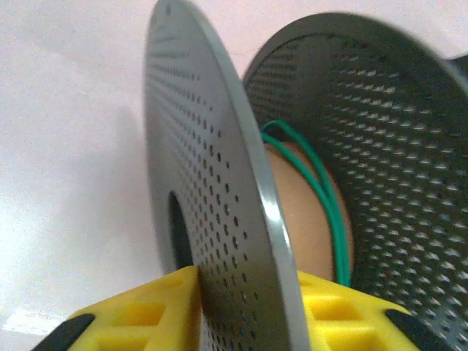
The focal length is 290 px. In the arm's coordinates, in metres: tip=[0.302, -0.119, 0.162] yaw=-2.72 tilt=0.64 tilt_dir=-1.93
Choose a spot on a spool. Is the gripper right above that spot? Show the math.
Spool: at (205, 183)
Where the gripper would land: (152, 220)
Error right in the picture ≈ -0.015 m (measured in the arm's xy plane; from this camera angle, the point appears right of the landing spot)
Error up in the picture ≈ 0.033 m
Picture right, in the arm's axes = (cos(yaw), sin(yaw)) = (cos(-2.72), sin(-2.72)) = (-0.912, -0.409)
Picture up, in the arm's axes = (-sin(yaw), cos(yaw)) = (0.409, -0.912)
Move = error right * picture right + error up * picture up = -0.015 * (-0.912, -0.409) + 0.033 * (0.409, -0.912) = (0.027, -0.024) m
Target = tip + move = (0.302, -0.119) + (0.027, -0.024) = (0.329, -0.143) m
Length of the move = sqrt(0.027^2 + (-0.024)^2) = 0.036 m
Lined up (within 0.02 m)? 0.036 >= 0.02, so no
